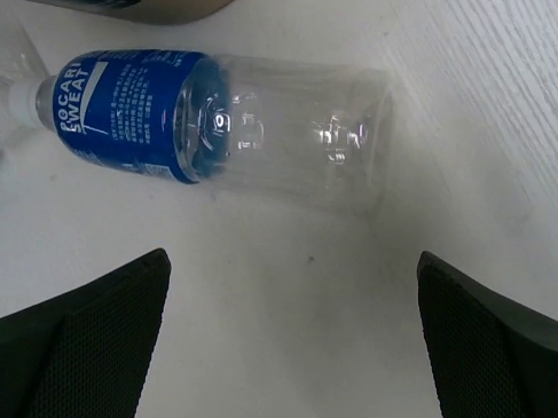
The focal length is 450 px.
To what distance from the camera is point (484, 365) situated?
0.087 metres

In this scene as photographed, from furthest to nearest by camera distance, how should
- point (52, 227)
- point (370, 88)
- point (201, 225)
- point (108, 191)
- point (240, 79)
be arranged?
point (52, 227)
point (108, 191)
point (201, 225)
point (240, 79)
point (370, 88)

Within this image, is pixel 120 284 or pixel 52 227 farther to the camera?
pixel 52 227

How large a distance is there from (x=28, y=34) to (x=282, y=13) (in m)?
0.177

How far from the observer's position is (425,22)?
0.217 m

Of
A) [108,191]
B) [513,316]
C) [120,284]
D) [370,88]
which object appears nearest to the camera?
[513,316]

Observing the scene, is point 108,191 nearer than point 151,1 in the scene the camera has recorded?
No

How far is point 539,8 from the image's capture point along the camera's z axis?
199 millimetres

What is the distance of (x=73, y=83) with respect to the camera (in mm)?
225

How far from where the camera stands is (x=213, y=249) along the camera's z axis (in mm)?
286

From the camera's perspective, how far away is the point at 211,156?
229 millimetres

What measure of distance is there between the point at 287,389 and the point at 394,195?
0.144m

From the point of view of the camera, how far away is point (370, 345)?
260 mm

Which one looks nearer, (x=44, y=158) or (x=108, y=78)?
(x=108, y=78)

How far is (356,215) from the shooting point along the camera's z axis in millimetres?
248

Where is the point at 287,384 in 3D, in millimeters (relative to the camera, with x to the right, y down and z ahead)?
(5, 112, 286)

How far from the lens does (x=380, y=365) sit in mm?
261

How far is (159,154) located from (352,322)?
14.3 cm

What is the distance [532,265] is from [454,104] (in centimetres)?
9.1

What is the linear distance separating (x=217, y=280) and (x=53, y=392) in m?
0.202

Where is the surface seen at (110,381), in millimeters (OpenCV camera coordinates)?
(-40, 42, 110)

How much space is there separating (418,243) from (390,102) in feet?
0.252

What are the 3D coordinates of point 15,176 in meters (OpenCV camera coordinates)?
(-0.188, -0.023, 0.333)
